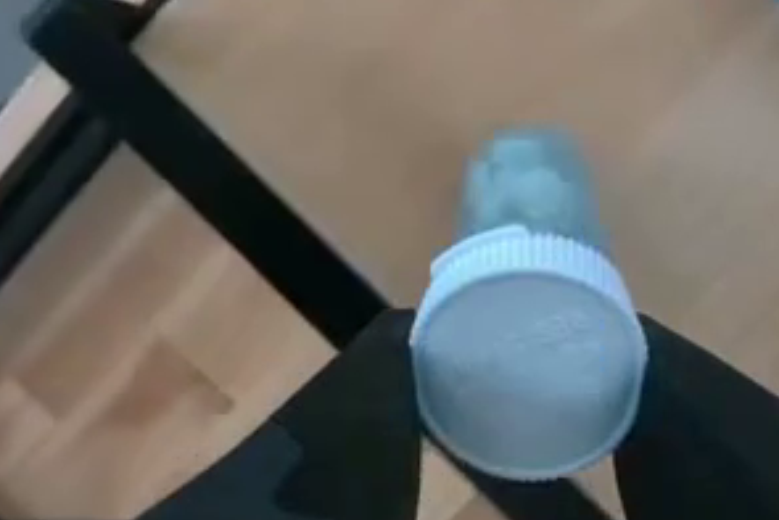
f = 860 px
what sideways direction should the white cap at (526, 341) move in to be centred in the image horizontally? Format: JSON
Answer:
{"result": "left"}
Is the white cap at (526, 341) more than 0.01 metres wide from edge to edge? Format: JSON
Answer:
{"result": true}
